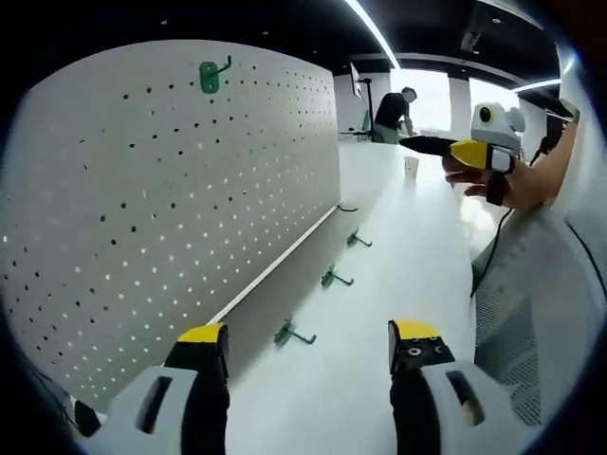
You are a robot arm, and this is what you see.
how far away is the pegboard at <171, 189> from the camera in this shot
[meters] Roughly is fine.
0.17 metres
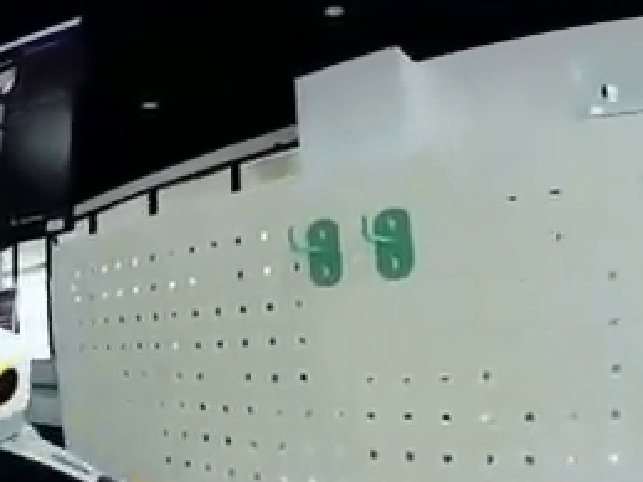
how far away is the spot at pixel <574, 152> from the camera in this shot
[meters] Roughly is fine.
0.28 metres
